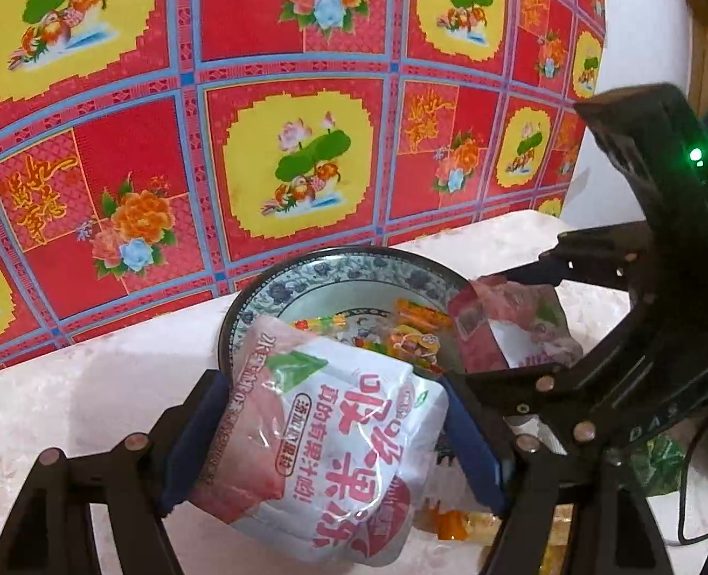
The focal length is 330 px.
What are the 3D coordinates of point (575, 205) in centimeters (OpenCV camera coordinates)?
(46.3, -16.7, 55.6)

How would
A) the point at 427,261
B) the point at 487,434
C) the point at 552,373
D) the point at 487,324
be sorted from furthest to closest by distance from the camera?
the point at 427,261, the point at 487,324, the point at 552,373, the point at 487,434

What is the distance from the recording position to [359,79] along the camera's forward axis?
0.201 meters

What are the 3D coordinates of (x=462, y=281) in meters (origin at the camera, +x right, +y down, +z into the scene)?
(0.080, -0.004, 0.233)

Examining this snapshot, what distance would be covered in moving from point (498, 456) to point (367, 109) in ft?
0.761

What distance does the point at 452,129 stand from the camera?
0.274 meters

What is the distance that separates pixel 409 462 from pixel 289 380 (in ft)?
0.150

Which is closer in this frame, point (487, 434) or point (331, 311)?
point (487, 434)

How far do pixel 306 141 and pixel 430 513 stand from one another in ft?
0.777

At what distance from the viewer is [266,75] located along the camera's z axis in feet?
0.550

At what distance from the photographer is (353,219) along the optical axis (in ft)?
0.915

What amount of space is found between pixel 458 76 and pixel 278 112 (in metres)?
0.168

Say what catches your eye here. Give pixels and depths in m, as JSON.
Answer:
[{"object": "jelly pouch", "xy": [327, 453], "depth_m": 0.085}, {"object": "bowl", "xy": [338, 270], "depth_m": 0.250}]

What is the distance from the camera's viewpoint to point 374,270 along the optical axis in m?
0.254

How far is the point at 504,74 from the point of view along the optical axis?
0.260 metres

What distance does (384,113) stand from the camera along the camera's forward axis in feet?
0.753

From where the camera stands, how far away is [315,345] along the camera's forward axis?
103mm

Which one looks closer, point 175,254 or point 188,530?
point 188,530
